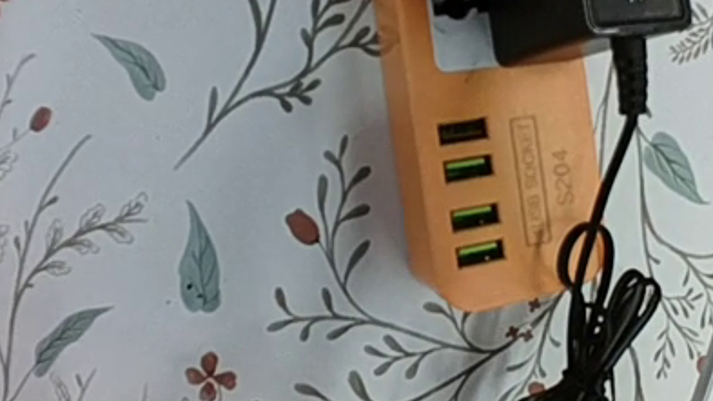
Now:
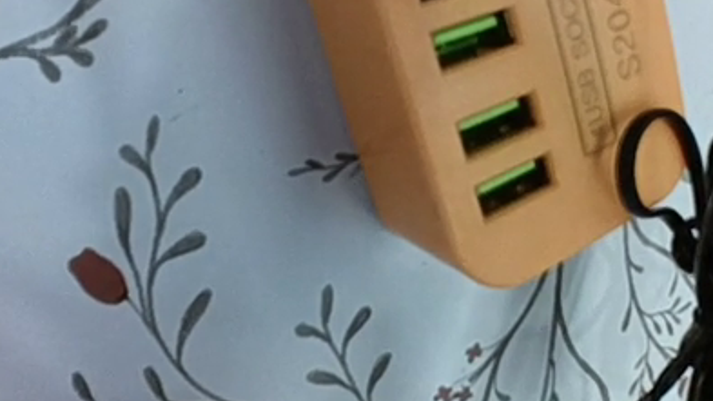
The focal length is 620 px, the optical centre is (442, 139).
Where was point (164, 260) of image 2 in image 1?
[343, 220]
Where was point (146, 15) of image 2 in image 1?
[342, 78]
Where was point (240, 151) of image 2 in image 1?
[393, 158]
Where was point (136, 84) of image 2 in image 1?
[336, 116]
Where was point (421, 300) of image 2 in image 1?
hidden
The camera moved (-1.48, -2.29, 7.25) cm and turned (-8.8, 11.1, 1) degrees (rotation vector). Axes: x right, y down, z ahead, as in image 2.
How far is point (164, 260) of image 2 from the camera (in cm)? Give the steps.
Same point in image 1: (343, 220)
Lens distortion: too large to triangulate
Estimated depth ~ 9.6 cm
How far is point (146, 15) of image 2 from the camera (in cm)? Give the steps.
Same point in image 1: (342, 78)
Lens distortion: too large to triangulate
Estimated depth ~ 9.0 cm
